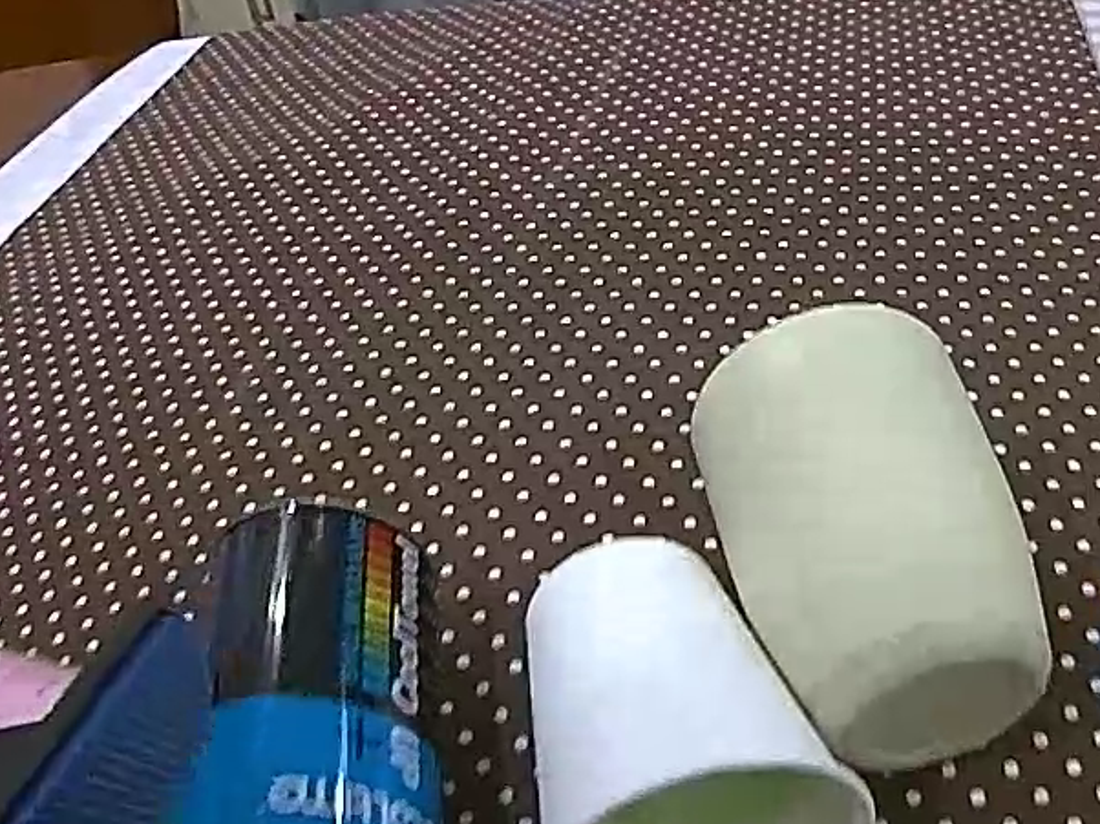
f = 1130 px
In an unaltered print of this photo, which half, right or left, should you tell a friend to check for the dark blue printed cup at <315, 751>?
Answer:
left
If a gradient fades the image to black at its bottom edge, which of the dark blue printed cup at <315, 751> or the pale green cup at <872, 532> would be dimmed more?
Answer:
the dark blue printed cup
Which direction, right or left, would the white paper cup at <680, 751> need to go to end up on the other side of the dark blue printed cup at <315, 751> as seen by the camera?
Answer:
left
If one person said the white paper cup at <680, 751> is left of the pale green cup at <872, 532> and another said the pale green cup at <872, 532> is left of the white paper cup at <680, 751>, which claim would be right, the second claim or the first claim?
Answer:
the first claim
